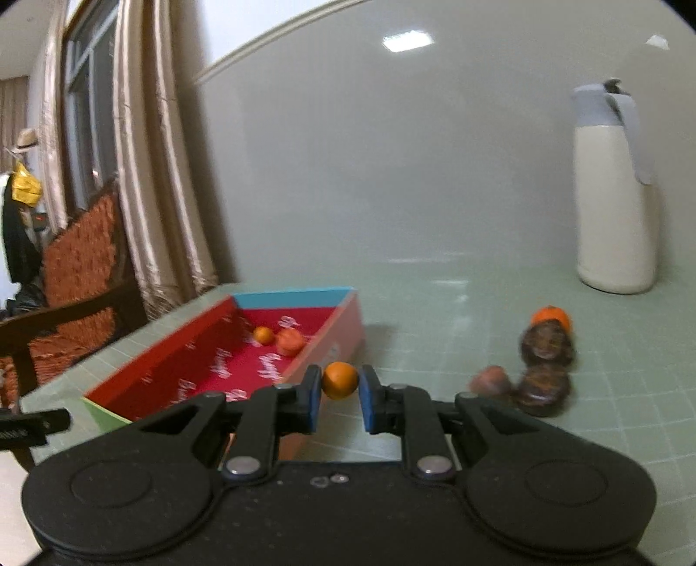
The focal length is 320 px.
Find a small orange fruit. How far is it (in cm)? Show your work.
Position in the image: (339, 380)
Edges: (339, 361), (339, 399)
Apparent size = 399 − 361 = 38 px
True size ≈ 1.5 cm
Distance from the camera = focal length × true size / apparent size = 320 × 1.5 / 38 = 12.6 cm
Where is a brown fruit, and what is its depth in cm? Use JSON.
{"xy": [542, 392], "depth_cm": 17.2}
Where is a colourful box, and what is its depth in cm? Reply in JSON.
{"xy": [213, 352], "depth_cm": 34.3}
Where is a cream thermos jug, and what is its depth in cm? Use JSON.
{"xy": [607, 219], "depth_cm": 27.3}
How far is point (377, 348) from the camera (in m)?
0.320
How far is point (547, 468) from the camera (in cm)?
4.8
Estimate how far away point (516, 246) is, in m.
0.452
